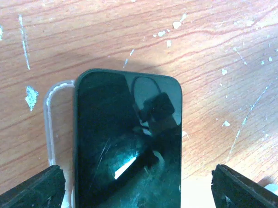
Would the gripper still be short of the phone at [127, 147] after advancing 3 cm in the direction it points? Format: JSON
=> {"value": false}
